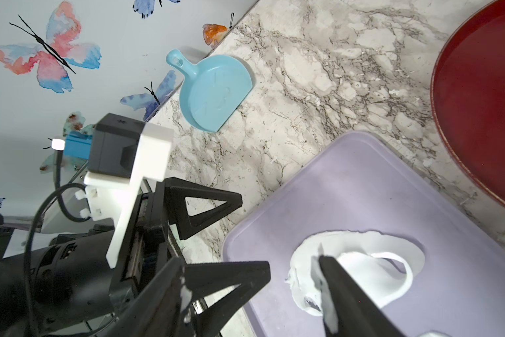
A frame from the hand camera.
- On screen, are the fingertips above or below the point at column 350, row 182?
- below
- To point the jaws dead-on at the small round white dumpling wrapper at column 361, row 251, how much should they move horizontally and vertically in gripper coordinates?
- right: 14.0 centimetres / down: 13.9 centimetres
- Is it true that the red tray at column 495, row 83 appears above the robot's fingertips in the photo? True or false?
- true
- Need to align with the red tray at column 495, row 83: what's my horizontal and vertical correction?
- right: 30.8 centimetres / up: 3.1 centimetres
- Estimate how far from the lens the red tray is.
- 27.4 centimetres
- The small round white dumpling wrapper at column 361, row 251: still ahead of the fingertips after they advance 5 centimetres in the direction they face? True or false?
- true
